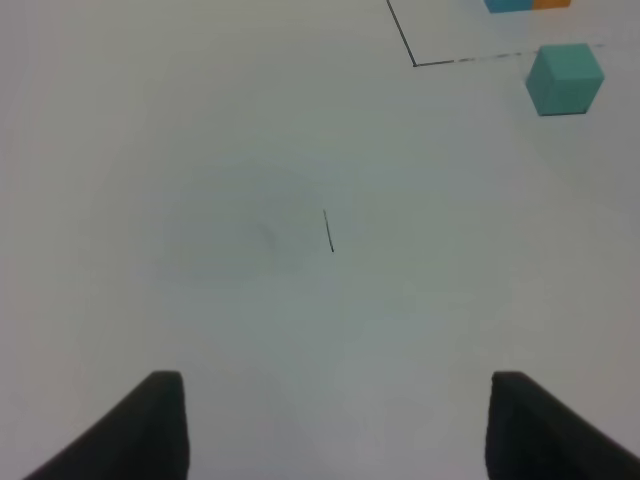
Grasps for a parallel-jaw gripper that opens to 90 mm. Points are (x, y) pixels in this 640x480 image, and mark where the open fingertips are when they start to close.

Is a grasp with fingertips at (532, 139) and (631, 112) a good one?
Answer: No

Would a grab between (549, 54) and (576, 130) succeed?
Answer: Yes

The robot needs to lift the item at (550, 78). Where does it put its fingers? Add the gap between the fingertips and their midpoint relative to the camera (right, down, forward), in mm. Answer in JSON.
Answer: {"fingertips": [[504, 78], [611, 96]], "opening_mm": 81, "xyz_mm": [183, -115, 470]}

